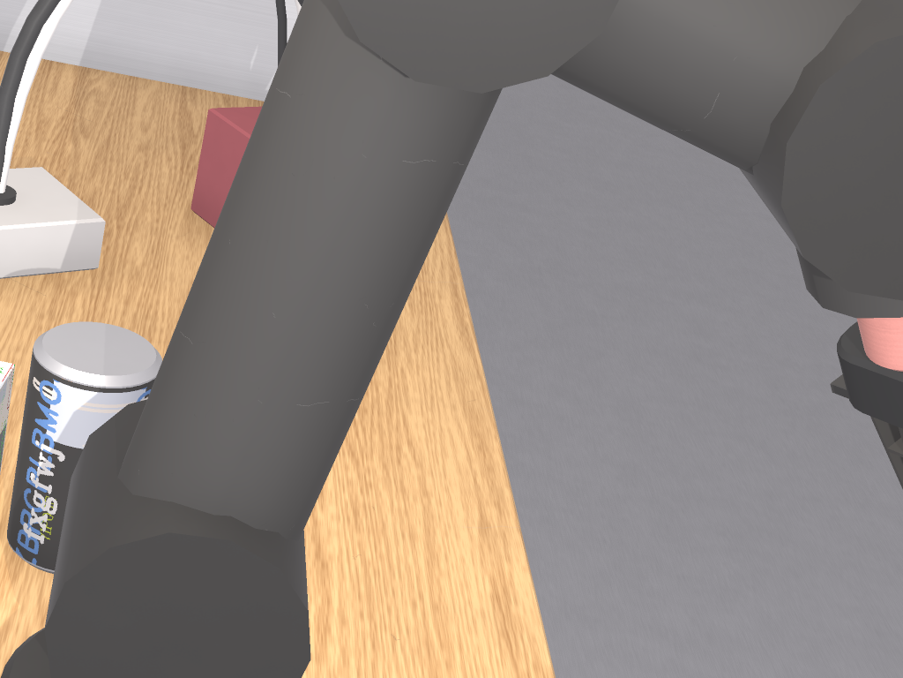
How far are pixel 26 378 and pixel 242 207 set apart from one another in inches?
18.38

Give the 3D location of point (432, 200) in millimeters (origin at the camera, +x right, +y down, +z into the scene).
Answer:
(-7, -53, 647)

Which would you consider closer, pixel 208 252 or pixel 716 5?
pixel 716 5

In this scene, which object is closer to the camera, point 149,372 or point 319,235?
point 319,235

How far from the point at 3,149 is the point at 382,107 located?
25.54 inches

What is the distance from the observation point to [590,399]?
3115mm

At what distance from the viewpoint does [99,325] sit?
89.3cm

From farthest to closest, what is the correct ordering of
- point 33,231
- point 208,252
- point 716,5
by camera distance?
point 33,231, point 208,252, point 716,5

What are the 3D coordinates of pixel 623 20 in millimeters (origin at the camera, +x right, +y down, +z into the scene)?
(62, -115, 611)

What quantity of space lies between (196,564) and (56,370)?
0.21 metres

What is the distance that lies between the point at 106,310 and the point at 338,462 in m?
0.23

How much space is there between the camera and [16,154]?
139.8 cm

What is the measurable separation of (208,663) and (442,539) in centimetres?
33.1

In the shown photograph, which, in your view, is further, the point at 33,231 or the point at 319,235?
the point at 33,231

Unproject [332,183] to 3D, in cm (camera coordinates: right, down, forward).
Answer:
(-4.4, -5.8, 63.0)

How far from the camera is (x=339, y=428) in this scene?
695 mm

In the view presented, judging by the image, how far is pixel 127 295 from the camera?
1.21 m

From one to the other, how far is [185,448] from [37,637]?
168mm

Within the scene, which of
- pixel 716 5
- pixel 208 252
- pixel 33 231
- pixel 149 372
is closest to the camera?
pixel 716 5

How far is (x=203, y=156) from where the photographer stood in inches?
53.22

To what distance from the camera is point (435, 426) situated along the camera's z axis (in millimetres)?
1141

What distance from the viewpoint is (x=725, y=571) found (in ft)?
8.77

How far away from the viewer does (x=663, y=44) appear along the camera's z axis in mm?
617
